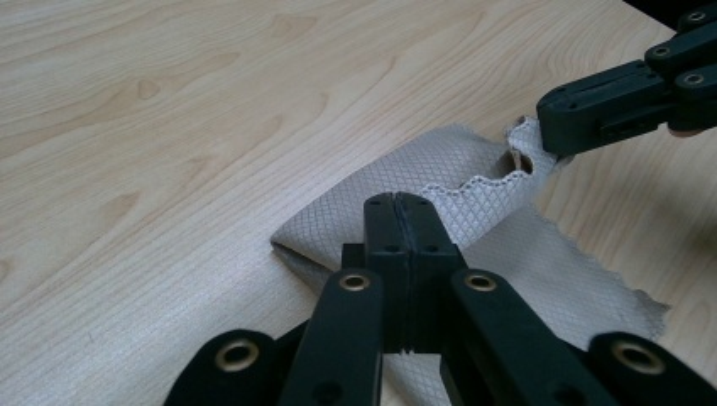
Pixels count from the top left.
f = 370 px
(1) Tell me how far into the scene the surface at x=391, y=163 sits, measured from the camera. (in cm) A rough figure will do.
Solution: 18 centimeters
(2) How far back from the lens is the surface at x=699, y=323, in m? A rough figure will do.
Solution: 0.18 meters
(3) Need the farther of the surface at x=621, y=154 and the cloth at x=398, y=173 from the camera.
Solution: The surface at x=621, y=154
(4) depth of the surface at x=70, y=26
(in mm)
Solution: 215 millimeters
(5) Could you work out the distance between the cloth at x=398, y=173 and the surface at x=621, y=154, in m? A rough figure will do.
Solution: 0.17 meters
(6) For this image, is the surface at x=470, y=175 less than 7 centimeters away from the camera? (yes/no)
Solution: No
